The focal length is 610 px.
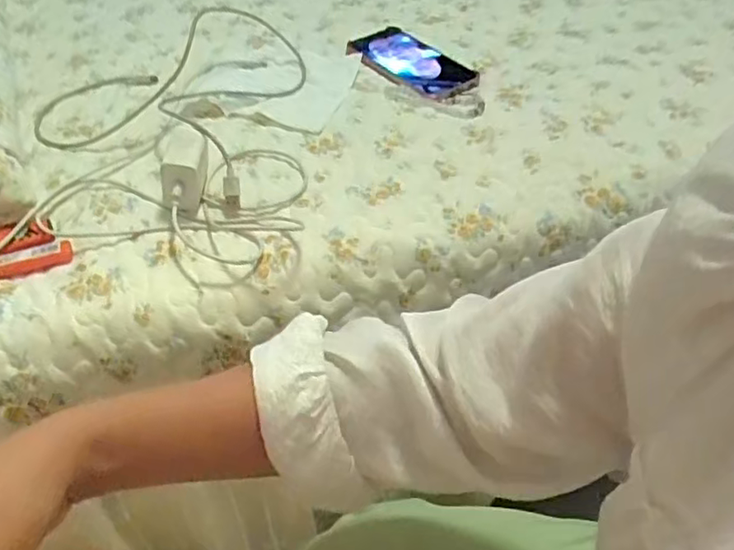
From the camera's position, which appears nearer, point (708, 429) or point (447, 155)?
point (708, 429)

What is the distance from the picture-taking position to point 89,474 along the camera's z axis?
28.4 centimetres

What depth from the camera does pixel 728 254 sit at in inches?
8.25

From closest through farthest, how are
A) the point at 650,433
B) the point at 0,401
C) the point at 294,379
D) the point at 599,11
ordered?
the point at 650,433 → the point at 294,379 → the point at 0,401 → the point at 599,11

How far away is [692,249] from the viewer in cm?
21.4

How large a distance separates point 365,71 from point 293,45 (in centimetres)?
9.3

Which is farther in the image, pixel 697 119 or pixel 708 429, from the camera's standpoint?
pixel 697 119

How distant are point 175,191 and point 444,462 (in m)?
0.303

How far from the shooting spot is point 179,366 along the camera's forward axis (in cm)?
46.1

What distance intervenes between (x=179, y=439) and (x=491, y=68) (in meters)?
0.575

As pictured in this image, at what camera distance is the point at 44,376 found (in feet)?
1.406

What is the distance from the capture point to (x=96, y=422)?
28.7cm

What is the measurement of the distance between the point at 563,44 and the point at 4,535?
2.420 ft

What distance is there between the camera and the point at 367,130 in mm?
607

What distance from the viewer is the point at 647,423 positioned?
253 millimetres

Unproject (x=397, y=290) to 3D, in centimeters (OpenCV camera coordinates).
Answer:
(2.5, 1.3, 50.3)

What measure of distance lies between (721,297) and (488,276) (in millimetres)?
313

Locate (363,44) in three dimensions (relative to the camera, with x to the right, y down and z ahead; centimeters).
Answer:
(-0.4, -28.5, 74.9)

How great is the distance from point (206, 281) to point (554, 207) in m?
0.306

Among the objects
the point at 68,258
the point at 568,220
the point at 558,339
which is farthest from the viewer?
the point at 568,220

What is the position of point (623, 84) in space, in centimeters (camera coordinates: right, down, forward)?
(27.8, -20.7, 65.8)

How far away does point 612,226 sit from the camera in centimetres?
54.8

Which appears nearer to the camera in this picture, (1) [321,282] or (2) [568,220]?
(1) [321,282]
